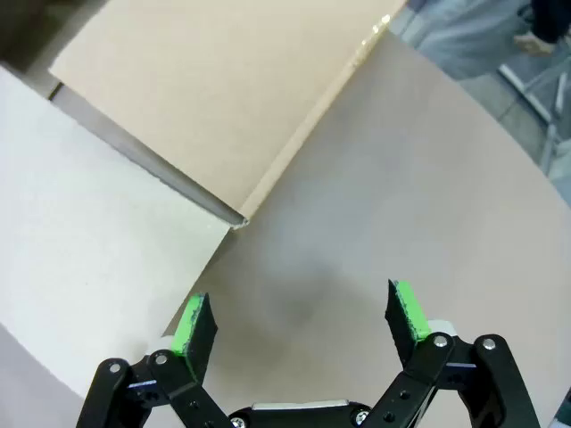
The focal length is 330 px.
Q: I'd like to know which is nearer the camera: point (315, 201) or point (198, 411). Tell me briefly.
A: That's point (198, 411).
Q: What distance is there between point (315, 201) and point (198, 411)? Tell me briefly.
A: The distance is about 17.2 centimeters.
Q: What's the range from the camera to point (267, 248)? Tell me briefly.
A: Approximately 22.2 centimeters.
Q: I need the actual distance from point (298, 189) to point (365, 112), not the on-screen one. Tell me briefly.
A: It comes to 8.1 centimeters.
Q: Tell me how far it is between point (505, 193) and point (299, 164). Tell me briefly.
A: Looks like 17.4 centimeters.
Q: How far back from the lens is point (299, 164)? Tell me briefly.
A: Maybe 22.9 centimeters.
